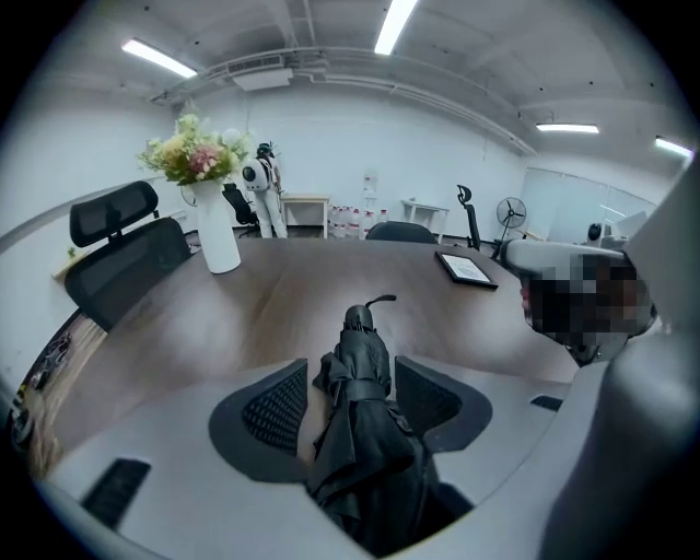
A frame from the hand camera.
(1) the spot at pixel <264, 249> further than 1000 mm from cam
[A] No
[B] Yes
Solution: A
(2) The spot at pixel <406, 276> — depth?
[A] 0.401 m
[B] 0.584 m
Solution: A
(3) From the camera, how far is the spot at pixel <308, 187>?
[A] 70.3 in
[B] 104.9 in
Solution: B
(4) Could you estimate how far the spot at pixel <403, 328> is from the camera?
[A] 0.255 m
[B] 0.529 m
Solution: A
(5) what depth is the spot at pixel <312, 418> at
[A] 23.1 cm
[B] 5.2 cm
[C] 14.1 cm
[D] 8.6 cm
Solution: C
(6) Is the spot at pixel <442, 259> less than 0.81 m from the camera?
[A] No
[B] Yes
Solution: B
